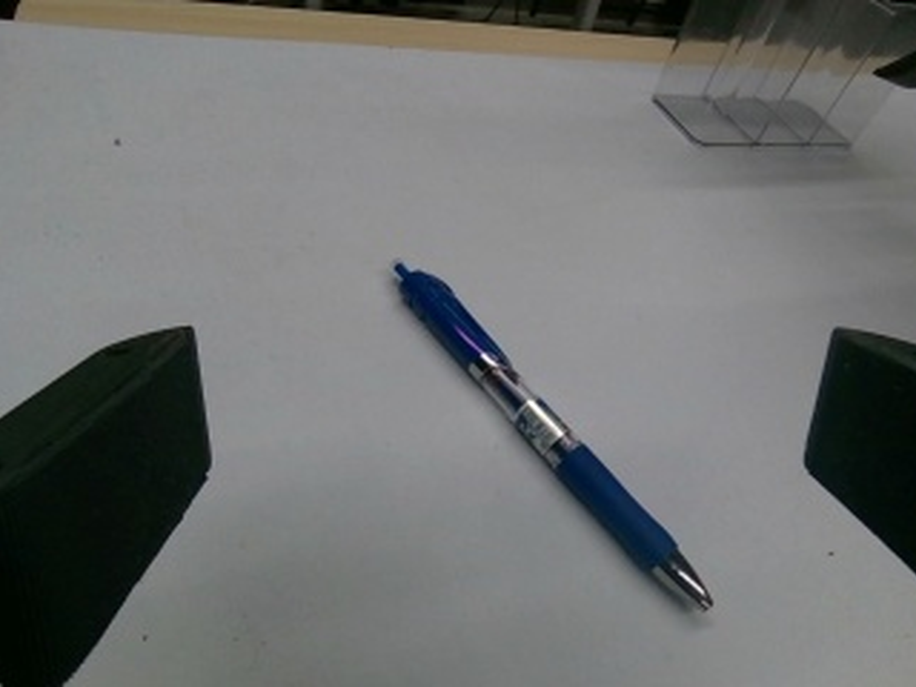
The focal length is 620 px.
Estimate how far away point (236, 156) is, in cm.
26.4
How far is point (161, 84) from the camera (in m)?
0.287
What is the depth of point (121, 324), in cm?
19.5
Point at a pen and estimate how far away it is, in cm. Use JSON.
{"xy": [651, 545], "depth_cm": 17.0}
